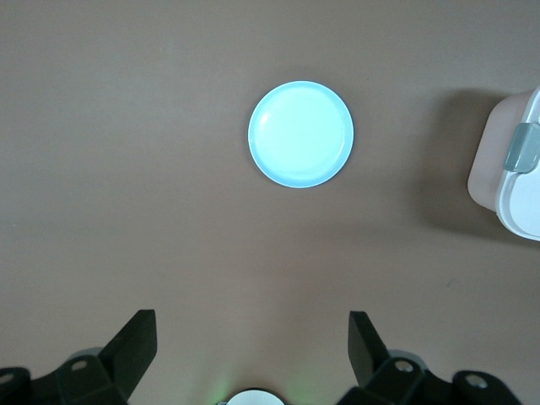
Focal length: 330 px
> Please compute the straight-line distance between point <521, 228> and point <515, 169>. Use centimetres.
8.6 centimetres
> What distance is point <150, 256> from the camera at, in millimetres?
658 millimetres
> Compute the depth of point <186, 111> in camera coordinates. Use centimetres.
59.7 centimetres
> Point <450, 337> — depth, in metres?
0.662 metres
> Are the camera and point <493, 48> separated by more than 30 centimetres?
yes
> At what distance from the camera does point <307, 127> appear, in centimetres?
58.8 centimetres
